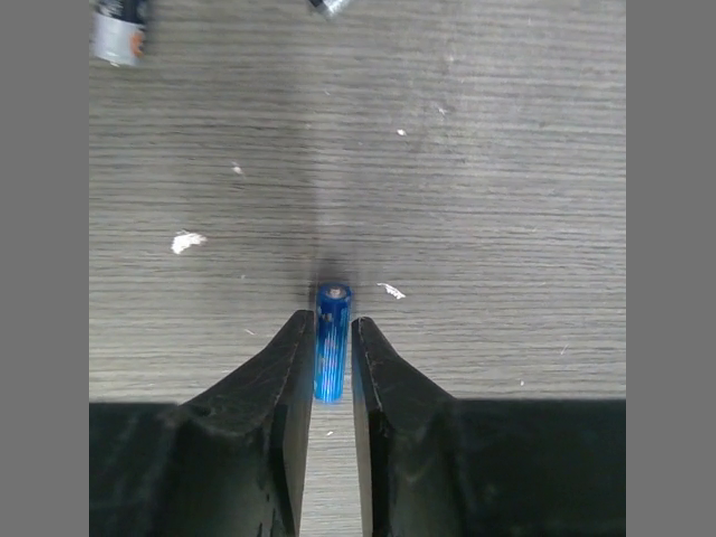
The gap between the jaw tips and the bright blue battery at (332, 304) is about seven millimetres.
